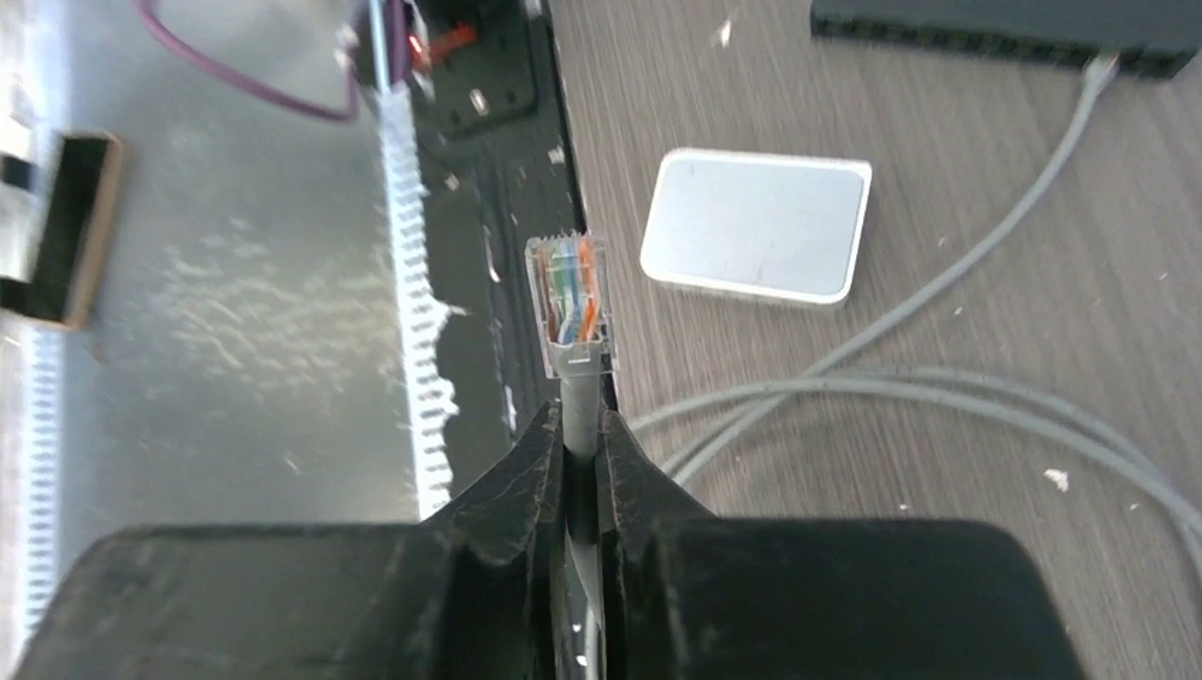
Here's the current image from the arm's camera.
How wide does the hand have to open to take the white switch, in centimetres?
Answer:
7 cm
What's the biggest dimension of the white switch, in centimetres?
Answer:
10 cm
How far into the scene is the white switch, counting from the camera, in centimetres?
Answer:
30 cm
